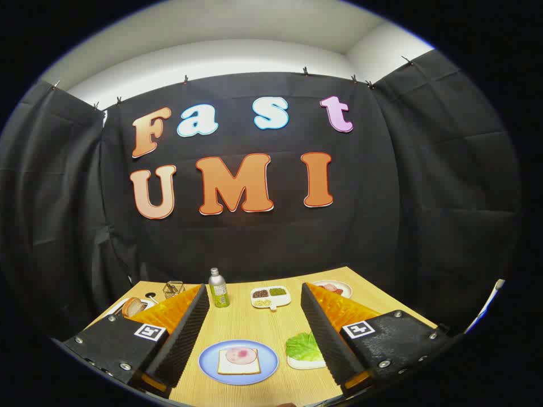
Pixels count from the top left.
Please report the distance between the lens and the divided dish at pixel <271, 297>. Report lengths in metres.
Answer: 0.659
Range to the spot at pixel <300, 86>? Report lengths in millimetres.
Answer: 862
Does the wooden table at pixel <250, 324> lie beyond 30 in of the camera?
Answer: No
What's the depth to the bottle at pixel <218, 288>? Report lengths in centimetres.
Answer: 57.3
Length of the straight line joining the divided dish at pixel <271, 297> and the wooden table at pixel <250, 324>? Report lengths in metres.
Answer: 0.182
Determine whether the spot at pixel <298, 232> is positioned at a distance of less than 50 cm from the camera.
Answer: No
